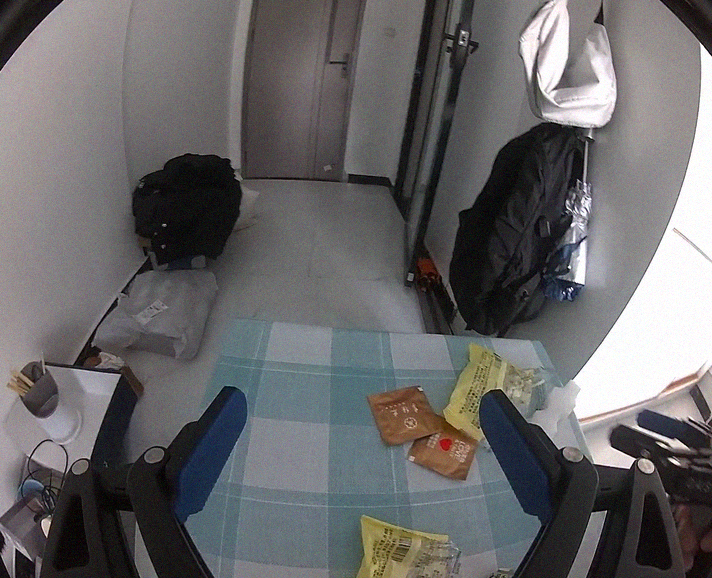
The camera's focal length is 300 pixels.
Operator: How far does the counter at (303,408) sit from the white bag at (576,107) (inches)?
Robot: about 23.7 in
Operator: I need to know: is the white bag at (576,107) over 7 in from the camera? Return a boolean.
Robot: true
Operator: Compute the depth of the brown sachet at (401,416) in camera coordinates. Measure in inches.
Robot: about 11.2 in
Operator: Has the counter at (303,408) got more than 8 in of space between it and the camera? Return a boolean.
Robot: true
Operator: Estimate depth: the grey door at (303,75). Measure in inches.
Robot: about 74.0 in
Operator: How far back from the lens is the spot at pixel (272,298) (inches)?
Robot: about 43.4 in
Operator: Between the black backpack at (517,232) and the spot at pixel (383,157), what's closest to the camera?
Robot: the black backpack at (517,232)
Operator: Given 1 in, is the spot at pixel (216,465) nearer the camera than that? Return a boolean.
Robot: false
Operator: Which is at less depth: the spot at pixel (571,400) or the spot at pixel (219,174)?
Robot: the spot at pixel (571,400)
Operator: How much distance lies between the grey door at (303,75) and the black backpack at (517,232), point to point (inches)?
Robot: about 86.8 in
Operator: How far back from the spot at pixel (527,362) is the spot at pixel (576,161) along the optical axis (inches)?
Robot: about 2.2 in
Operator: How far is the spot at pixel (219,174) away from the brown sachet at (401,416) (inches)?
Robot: about 44.6 in
